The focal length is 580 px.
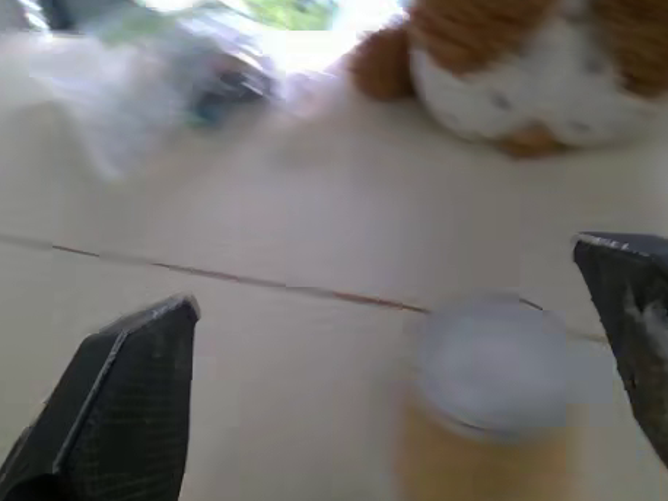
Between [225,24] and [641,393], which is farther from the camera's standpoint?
[225,24]

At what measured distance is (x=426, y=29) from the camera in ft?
1.119

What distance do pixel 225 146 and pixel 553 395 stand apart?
1.140ft

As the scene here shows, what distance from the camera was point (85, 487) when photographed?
0.197 feet

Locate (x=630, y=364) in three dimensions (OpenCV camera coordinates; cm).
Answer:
(4.2, 1.6, 8.2)

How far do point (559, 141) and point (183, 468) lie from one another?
33.8 cm

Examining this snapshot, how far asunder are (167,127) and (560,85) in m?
0.284

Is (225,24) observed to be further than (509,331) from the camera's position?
Yes

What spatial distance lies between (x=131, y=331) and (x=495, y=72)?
0.307 m

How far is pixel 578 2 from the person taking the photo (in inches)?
11.91

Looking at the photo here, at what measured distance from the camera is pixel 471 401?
6.44 inches

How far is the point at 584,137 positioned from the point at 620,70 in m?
0.046

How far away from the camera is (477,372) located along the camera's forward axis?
170 mm

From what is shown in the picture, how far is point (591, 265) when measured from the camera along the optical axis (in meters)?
0.096

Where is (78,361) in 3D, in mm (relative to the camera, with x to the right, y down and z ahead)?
(-32, 14, 72)

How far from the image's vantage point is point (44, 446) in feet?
0.195

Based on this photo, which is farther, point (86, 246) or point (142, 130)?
point (142, 130)

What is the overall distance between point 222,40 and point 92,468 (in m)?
0.478

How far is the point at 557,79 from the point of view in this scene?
0.328 metres

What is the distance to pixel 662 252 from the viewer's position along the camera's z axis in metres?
0.076

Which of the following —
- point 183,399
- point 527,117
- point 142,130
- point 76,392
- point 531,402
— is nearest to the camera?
point 76,392

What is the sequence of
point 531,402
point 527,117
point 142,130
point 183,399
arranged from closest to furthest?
point 183,399 < point 531,402 < point 527,117 < point 142,130

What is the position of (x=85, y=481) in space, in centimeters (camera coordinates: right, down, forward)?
(-2.7, 2.5, 6.0)
